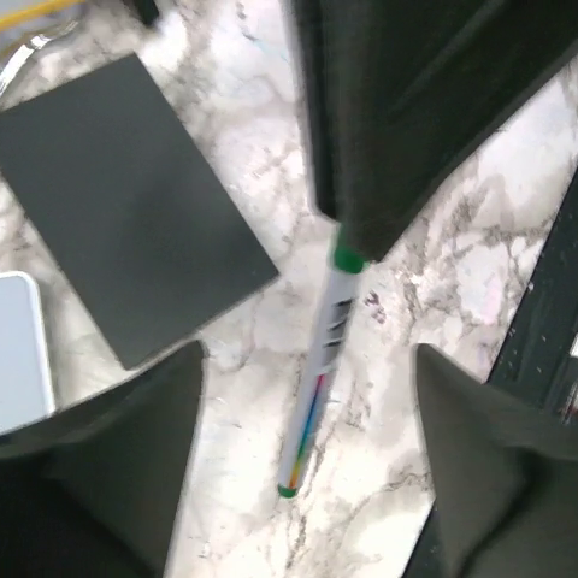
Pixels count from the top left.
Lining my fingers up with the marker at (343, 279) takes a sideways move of 11 millimeters to the right.
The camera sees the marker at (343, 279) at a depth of 135 millimeters.
